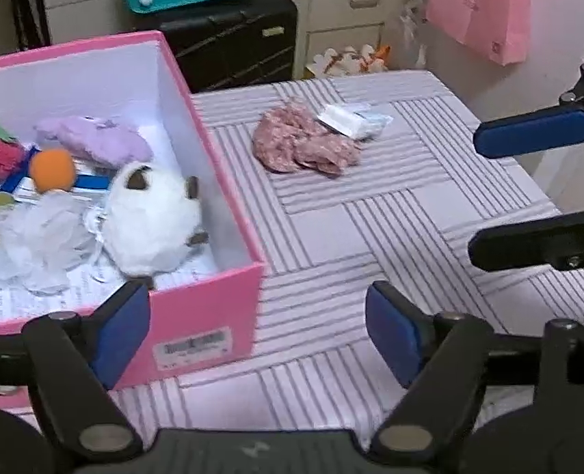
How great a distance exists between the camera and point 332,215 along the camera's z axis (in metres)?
0.461

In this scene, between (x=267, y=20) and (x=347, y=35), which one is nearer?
(x=267, y=20)

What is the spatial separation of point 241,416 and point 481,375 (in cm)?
26.8

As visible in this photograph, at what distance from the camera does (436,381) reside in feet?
0.264

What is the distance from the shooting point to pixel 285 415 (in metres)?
0.333

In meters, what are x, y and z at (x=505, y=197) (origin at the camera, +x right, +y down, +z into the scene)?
(0.222, -0.036, 0.499)

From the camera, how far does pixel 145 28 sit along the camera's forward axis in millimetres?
965

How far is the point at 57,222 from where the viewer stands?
1.158 ft

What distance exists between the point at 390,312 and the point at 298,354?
24.2 cm

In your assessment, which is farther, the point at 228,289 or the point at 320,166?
the point at 320,166

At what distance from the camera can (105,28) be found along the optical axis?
1098 millimetres

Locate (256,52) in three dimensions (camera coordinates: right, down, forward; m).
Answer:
(-0.077, -0.405, 1.075)

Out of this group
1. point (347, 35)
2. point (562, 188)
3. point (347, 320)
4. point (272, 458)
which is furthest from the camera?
point (347, 35)

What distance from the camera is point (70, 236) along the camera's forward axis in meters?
0.358

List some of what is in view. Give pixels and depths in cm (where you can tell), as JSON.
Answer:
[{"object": "pink box", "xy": [83, 188]}, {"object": "white plush", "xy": [152, 222], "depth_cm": 35.2}]

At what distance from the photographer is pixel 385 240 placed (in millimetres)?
448

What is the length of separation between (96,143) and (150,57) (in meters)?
0.111
